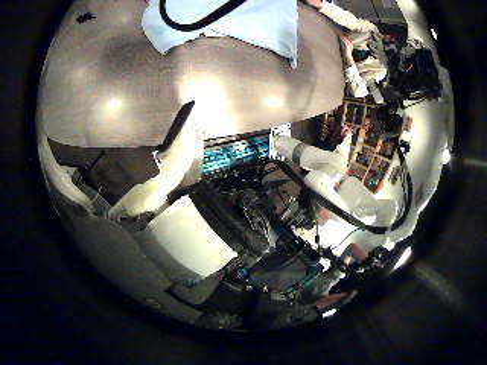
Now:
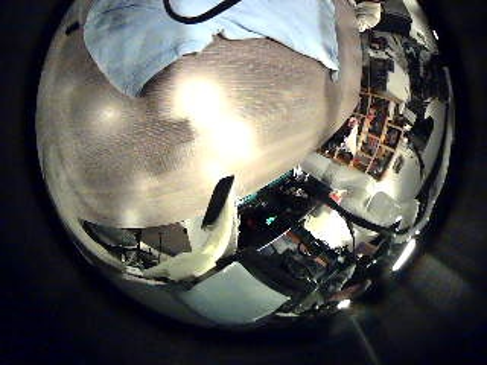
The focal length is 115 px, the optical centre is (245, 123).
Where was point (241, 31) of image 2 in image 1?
[213, 33]
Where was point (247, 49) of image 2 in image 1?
[217, 41]
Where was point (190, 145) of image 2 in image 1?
[182, 81]
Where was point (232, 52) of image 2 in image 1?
[209, 42]
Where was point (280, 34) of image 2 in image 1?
[236, 34]
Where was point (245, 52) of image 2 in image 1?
[216, 43]
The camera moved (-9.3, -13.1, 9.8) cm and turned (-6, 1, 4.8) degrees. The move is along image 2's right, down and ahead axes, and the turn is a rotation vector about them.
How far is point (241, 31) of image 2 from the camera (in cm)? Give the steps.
Match in image 1: (213, 33)
Lens distortion: too large to triangulate
Depth ≈ 10.3 cm
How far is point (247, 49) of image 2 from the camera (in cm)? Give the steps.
Match in image 1: (217, 41)
Lens distortion: too large to triangulate
Depth ≈ 12.2 cm
